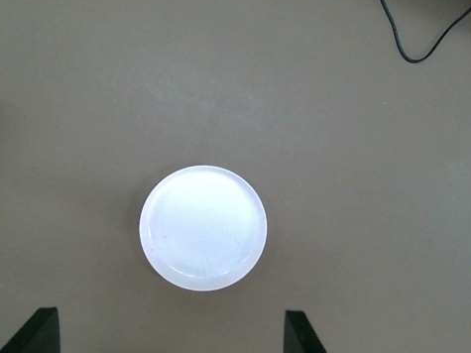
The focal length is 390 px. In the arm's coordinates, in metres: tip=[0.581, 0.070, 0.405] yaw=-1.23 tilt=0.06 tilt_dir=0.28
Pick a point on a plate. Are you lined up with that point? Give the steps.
Plate: pixel (203, 217)
Where the gripper would land: (190, 204)
Gap right in the picture ≈ 0.020 m
Gap up in the picture ≈ -0.019 m
Picture right, in the arm's axes = (cos(yaw), sin(yaw)) = (cos(-1.23), sin(-1.23)) = (0.334, -0.942)
Picture up, in the arm's axes = (-sin(yaw), cos(yaw)) = (0.942, 0.334)
Move = gap right × picture right + gap up × picture up = 0.020 × (0.334, -0.942) + (-0.019) × (0.942, 0.334) = (-0.011, -0.025) m
Goal = tip + move = (0.581, 0.070) + (-0.011, -0.025) = (0.570, 0.045) m
Distance to move = √((-0.011)² + (-0.025)²) = 0.027 m
Lined up (within 0.02 m)? 0.027 ≥ 0.02, so no
